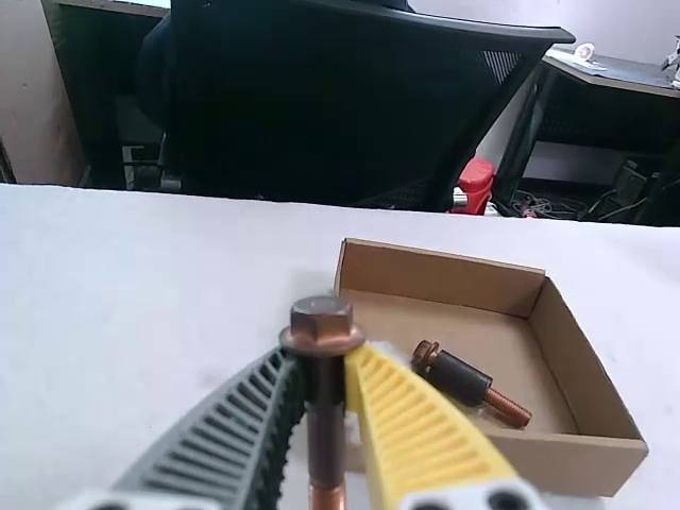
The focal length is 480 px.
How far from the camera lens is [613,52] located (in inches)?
79.55

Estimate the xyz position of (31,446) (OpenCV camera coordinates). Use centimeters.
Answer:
(-14.3, 8.8, 22.2)

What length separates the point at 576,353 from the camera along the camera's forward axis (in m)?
0.294

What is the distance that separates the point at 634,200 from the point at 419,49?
6.000 ft

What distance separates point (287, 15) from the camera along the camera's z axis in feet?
1.603

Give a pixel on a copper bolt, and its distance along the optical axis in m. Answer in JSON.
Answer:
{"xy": [323, 394], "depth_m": 0.118}

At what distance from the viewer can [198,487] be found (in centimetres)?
7.9

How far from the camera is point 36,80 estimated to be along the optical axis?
0.950 metres

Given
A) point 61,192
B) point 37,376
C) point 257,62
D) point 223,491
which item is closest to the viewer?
point 223,491

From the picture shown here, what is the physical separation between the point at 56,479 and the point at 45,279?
0.153 m

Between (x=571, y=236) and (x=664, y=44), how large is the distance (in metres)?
2.081

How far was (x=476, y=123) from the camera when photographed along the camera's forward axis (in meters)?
0.661

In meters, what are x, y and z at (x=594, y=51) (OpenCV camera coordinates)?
(1.058, -0.859, 2.009)

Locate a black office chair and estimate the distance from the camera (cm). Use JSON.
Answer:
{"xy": [352, 96], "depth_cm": 57.2}

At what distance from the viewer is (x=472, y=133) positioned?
2.206 feet

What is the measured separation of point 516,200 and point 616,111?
526 millimetres

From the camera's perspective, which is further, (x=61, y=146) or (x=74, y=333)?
(x=61, y=146)

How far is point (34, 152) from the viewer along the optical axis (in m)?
0.944

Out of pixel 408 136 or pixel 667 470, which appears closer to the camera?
pixel 667 470
